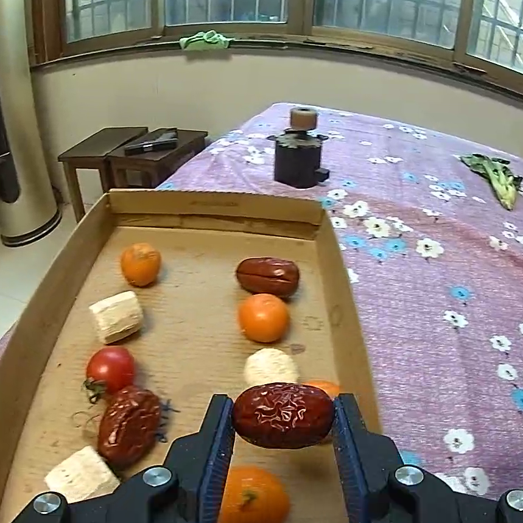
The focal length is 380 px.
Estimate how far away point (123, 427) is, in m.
0.17
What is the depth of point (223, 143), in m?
0.51
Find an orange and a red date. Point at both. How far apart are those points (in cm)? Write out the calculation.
Orange: pixel (254, 509), depth ≈ 14.2 cm
Red date: pixel (281, 415), depth ≈ 11.0 cm
Gap across the image ≈ 5.3 cm
Depth gap = 14.2 − 11.0 = 3.2 cm
Total distance = √(gap across the image² + depth gap²) = √(5.3² + 3.2²) = 6.2 cm
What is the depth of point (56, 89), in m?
1.40
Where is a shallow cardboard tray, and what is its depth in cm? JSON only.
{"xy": [190, 349], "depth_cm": 23.4}
